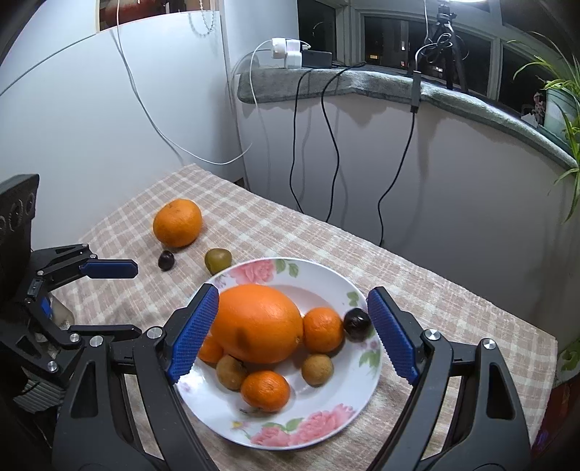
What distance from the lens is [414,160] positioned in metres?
0.332

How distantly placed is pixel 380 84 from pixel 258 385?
1.346 ft

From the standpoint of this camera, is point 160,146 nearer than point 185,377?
No

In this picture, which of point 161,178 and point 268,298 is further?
point 161,178

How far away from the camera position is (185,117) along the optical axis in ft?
1.439

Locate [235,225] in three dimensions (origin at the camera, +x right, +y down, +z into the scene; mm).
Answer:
(-81, -5, 316)

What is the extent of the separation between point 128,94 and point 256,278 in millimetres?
445

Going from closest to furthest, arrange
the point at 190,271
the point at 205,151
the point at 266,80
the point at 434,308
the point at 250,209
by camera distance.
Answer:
the point at 434,308
the point at 190,271
the point at 250,209
the point at 266,80
the point at 205,151

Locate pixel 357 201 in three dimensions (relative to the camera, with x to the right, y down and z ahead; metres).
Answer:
(0.143, -0.060, 0.467)

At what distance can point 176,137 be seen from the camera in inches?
17.49

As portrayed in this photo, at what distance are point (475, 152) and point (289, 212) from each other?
0.318 m

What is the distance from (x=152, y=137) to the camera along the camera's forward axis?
1.295 feet

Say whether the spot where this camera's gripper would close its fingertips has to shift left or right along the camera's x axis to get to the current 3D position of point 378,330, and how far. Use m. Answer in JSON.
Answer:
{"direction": "right", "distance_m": 0.041}

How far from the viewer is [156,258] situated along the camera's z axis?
0.276 m

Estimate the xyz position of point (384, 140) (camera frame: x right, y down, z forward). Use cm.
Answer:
(16.4, -15.6, 34.8)

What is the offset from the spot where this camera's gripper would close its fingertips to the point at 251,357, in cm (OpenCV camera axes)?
(-3.0, 5.6, 1.1)

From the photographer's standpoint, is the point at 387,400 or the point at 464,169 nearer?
the point at 387,400

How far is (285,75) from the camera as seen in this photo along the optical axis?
1.242ft

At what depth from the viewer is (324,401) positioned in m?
0.132

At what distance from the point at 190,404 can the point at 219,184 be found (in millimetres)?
363

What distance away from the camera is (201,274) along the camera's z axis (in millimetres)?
254

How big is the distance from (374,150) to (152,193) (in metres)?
0.456

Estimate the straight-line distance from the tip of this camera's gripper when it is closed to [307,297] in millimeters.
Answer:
86

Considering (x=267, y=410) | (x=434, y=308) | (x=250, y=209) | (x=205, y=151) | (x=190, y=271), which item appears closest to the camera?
(x=267, y=410)

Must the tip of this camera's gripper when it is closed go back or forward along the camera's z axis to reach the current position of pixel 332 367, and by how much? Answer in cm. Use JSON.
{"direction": "forward", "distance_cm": 2.3}

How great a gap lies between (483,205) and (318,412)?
1.275ft

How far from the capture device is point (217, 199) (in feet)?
1.199
